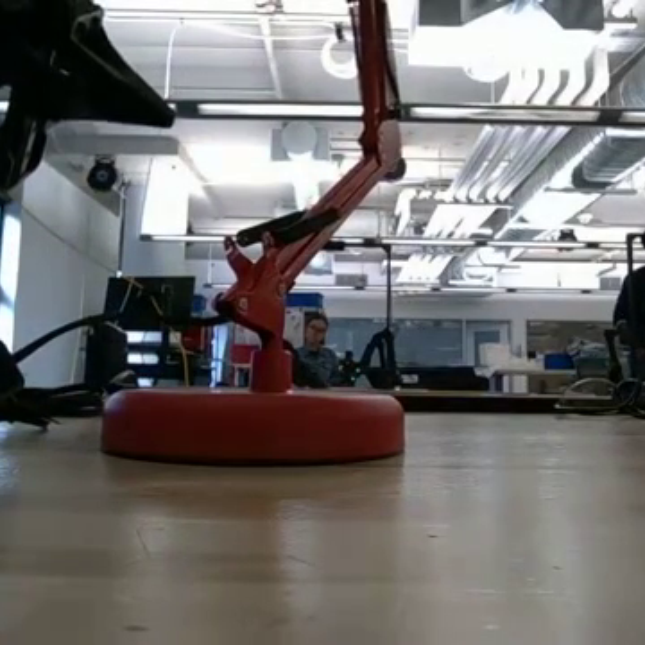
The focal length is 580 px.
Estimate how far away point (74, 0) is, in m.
0.344
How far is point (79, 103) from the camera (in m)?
0.353
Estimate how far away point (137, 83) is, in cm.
36.4
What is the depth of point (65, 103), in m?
0.351
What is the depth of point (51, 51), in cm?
35.6
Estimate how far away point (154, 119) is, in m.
0.374
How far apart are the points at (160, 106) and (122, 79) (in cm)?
2.6
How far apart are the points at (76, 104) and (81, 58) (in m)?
0.028
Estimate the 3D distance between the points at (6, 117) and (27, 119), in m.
0.013
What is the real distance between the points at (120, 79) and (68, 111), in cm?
3.8
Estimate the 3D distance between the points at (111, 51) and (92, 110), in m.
0.041
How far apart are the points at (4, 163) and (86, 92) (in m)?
0.071
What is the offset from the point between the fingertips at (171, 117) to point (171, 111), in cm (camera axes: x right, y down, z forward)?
0.1, -0.2, -0.5
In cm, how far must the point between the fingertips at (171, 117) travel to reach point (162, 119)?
0.8
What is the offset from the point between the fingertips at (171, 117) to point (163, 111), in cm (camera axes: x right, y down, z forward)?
-0.2, 0.0, -0.9
